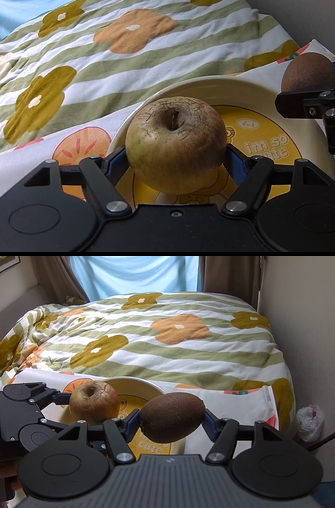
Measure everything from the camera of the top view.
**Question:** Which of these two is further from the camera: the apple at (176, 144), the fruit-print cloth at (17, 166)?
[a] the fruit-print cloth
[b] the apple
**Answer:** [a]

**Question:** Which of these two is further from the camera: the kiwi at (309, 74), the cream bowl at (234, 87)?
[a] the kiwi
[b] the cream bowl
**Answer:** [b]

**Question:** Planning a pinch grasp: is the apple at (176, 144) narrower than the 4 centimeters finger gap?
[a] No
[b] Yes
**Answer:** [a]

